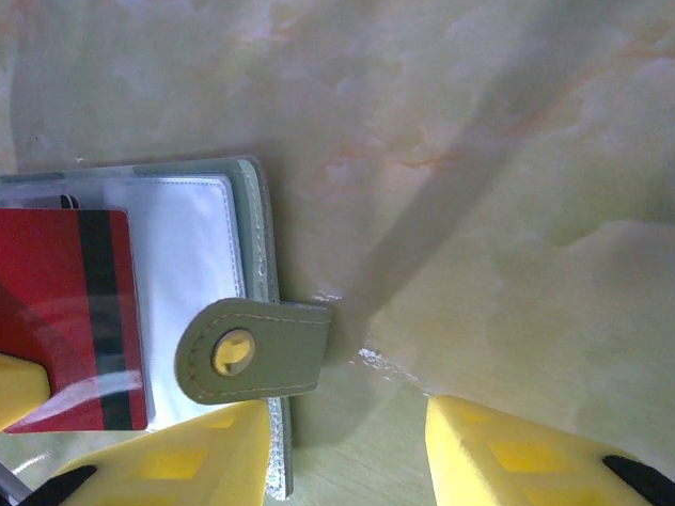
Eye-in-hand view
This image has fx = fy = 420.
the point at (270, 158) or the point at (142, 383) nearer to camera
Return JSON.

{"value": "point at (270, 158)"}

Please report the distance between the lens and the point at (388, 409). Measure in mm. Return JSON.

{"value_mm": 112}

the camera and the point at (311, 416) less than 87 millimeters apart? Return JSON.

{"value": false}

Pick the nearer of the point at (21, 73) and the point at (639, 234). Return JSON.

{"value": "point at (639, 234)"}

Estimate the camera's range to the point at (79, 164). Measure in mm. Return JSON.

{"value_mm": 159}

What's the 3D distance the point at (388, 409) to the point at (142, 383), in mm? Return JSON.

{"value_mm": 97}

